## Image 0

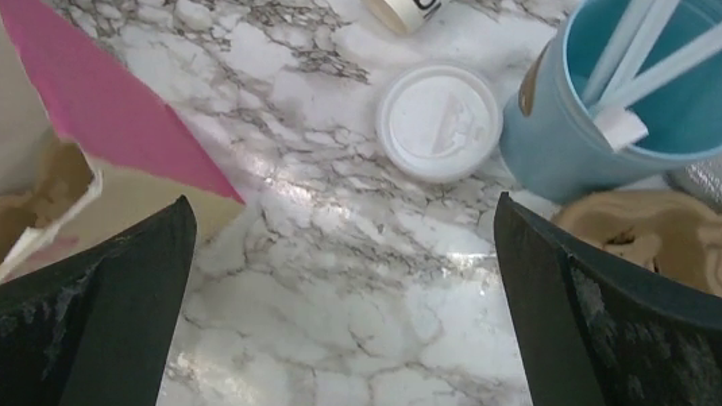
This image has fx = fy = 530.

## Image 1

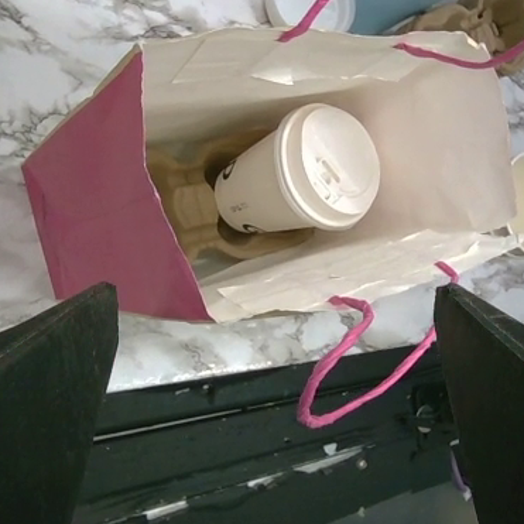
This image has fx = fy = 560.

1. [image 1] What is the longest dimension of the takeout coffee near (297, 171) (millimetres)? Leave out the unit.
126
